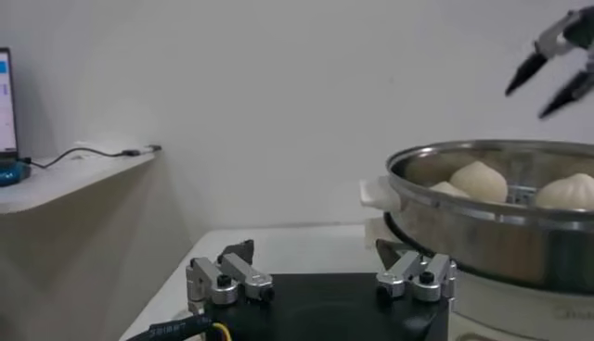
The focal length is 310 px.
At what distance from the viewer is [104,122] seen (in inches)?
28.03

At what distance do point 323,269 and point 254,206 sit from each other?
0.25m

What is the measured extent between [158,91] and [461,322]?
70.1cm

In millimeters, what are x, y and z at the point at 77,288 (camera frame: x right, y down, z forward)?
(-608, 315, 824)

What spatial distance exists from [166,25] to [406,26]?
1.649 feet

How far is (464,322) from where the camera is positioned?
30.4 centimetres

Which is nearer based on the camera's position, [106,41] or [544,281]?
[544,281]

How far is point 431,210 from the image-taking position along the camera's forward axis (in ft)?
0.98

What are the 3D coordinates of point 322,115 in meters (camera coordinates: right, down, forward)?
(0.050, -0.128, 0.671)

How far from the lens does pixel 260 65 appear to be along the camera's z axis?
2.144 ft

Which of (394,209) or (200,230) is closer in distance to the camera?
(394,209)

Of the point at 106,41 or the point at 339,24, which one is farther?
the point at 106,41

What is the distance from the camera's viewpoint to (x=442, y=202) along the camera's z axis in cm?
28.5

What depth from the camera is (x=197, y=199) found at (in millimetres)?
743

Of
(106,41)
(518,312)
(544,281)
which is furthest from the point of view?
(106,41)

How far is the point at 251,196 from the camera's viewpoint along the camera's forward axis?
732mm

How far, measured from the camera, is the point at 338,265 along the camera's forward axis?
0.57 meters

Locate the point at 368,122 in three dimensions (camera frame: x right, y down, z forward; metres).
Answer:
(0.151, -0.111, 0.667)

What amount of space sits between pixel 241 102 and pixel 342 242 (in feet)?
1.24

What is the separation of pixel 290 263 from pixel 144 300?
497mm

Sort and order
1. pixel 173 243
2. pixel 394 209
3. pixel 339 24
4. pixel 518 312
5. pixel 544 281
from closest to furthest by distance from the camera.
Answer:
pixel 544 281 < pixel 518 312 < pixel 394 209 < pixel 339 24 < pixel 173 243

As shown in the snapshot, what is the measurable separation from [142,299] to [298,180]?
1.795 feet

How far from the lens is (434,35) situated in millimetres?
609
